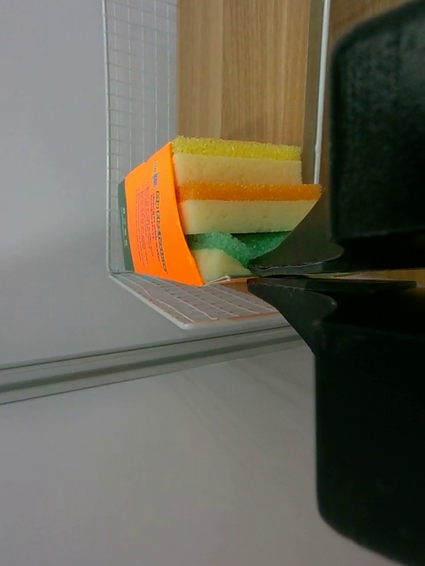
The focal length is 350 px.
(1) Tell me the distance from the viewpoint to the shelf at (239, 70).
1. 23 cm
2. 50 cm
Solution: 1
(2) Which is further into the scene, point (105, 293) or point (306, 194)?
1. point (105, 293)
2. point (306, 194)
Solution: 1
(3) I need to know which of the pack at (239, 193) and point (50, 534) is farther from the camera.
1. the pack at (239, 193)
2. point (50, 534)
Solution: 2
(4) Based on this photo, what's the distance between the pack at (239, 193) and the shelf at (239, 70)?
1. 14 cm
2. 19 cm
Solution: 1
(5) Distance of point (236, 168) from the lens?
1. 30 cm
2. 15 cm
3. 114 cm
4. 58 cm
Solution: 2
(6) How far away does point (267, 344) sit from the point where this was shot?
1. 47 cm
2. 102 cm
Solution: 1
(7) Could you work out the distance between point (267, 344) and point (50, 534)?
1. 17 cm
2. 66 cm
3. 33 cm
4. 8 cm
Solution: 3
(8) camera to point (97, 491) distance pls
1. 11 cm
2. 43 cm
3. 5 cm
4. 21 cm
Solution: 4
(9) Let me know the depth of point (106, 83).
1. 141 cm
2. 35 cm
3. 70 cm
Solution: 2
